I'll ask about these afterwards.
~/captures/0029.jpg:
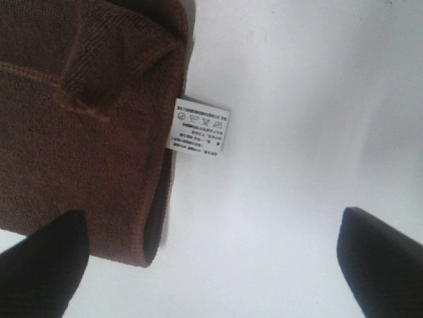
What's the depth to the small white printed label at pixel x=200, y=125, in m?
0.160
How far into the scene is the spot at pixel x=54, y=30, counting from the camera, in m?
0.150
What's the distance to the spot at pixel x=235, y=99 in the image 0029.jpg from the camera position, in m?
0.163
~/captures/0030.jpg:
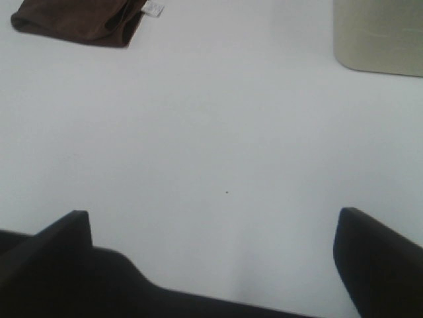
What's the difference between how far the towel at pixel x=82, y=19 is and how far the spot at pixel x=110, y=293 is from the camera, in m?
0.147
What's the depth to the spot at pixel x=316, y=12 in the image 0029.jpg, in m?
0.145
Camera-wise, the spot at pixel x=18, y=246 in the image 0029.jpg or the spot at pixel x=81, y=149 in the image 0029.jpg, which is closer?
spot at pixel x=18, y=246 in the image 0029.jpg
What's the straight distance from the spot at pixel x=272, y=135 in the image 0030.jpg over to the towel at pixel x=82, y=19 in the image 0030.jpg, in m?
0.311
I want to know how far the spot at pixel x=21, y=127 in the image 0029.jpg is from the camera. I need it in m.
0.172
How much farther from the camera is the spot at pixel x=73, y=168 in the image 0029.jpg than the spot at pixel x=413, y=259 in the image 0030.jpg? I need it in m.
0.092
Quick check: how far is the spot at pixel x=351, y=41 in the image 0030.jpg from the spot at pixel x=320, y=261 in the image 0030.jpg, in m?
0.253
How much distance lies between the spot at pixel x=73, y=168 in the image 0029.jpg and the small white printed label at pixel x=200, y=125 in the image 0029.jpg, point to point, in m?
0.071
